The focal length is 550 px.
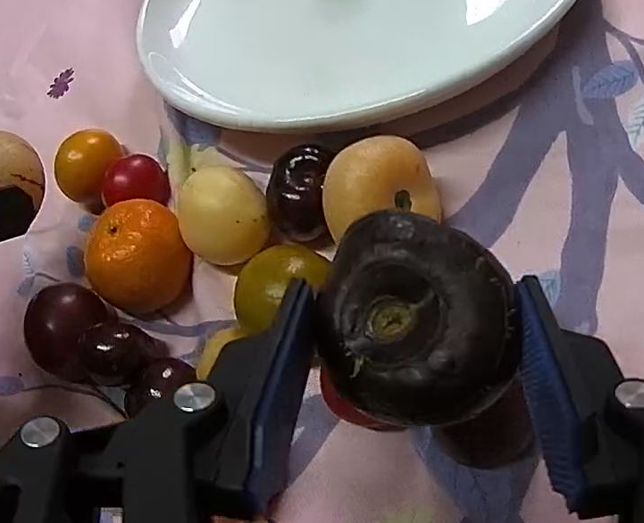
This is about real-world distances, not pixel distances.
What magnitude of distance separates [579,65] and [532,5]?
38 millimetres

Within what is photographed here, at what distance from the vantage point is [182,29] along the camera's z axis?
29.3 cm

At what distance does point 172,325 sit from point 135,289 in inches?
0.91

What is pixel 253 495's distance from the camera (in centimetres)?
7.2

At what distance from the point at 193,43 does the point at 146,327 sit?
0.163 m

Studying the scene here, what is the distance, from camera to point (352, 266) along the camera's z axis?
0.121 meters

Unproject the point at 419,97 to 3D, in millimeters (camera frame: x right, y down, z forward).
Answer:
(35, -59, 191)

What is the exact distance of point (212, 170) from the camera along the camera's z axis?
0.682 feet

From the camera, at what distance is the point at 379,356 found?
0.111 meters

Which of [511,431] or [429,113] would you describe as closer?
[511,431]

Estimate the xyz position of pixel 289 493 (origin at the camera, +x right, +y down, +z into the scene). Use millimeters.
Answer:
(-13, 79, 175)

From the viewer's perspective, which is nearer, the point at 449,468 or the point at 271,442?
the point at 271,442

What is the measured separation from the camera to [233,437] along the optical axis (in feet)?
0.261

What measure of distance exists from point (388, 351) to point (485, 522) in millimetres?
84

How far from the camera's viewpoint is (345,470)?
0.174 meters

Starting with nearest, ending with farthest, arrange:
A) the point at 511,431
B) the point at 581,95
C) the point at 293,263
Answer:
the point at 511,431
the point at 293,263
the point at 581,95

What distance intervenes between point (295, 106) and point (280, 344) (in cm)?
16.9

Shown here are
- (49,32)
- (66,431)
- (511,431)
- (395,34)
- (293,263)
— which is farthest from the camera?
(49,32)

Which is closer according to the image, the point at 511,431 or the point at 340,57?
the point at 511,431

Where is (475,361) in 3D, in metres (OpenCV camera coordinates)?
(0.029, 0.021, 0.105)

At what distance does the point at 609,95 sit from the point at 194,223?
0.578 feet

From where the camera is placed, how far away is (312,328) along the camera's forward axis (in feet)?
0.394

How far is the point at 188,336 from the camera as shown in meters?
0.216
